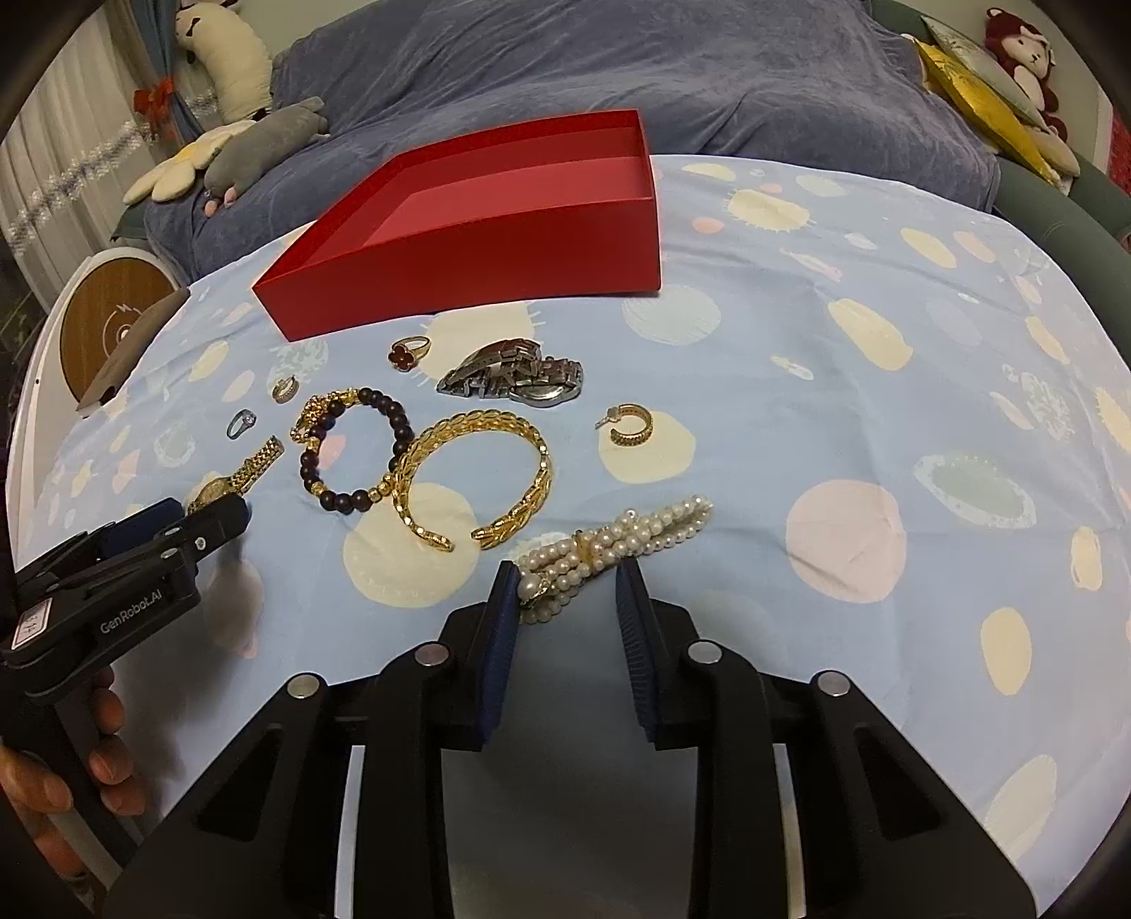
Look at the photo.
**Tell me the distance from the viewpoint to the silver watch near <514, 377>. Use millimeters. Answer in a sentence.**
Its depth is about 173 mm.

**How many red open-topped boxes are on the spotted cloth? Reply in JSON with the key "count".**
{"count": 1}

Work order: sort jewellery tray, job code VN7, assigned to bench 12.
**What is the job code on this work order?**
The job code is VN7.

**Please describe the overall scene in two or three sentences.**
Several pieces of jewellery, including bracelets, rings and watches, are spread out on a light blue cloth with a pattern of spots, in front of an open red box. Two black grippers reach in from the near side, and a hand can be seen holding the left one. Behind the cloth is a sofa draped in a greyish-blue cover, with soft toys and cushions at its ends.

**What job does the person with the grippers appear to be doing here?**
They seem to be picking up pieces of jewellery, probably to put them away in the box.

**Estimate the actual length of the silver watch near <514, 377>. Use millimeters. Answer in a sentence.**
I make the silver watch near <514, 377> about 51 mm.

